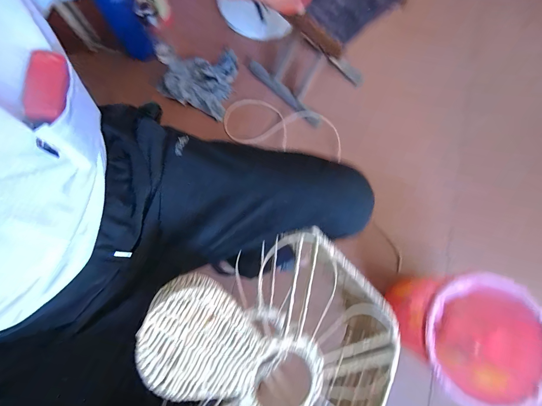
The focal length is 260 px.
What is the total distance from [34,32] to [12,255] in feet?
0.631

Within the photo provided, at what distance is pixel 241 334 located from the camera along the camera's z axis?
309mm

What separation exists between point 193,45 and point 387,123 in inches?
31.92

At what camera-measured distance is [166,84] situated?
821mm

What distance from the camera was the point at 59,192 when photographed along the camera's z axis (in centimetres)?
25.9

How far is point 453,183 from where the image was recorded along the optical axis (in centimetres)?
78.3

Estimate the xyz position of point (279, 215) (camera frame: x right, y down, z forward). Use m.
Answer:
(0.011, 0.017, 0.352)

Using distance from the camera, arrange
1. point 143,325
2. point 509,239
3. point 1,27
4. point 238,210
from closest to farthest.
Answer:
point 1,27
point 143,325
point 238,210
point 509,239

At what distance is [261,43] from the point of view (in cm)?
94.9

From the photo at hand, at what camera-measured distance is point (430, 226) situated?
88.5 centimetres

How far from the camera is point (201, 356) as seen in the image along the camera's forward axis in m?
0.295

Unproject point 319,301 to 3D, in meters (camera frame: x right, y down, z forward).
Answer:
(0.082, 0.168, 0.439)

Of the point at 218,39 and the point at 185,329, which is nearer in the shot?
the point at 185,329

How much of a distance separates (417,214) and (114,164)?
90.7 cm

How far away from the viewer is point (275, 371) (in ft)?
1.408

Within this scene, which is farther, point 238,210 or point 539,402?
point 539,402

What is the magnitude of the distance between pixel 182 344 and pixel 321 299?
0.238 metres

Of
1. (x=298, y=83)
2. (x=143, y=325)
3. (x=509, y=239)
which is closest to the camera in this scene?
(x=143, y=325)

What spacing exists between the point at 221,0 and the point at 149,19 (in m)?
0.293

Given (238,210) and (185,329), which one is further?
(238,210)

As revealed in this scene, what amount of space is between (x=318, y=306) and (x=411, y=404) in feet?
2.337

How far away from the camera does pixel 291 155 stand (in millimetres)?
391

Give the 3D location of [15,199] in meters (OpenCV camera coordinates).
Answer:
(-0.222, -0.003, 0.224)
